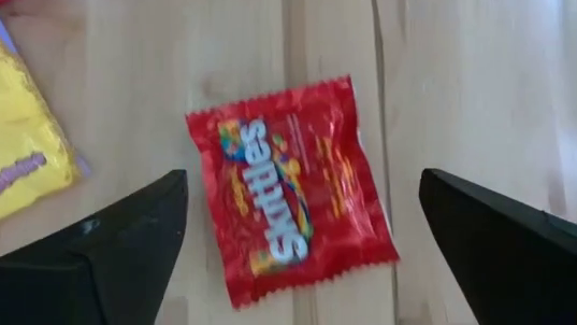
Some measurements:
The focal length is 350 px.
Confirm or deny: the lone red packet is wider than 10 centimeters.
No
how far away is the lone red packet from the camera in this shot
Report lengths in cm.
14.5 centimeters
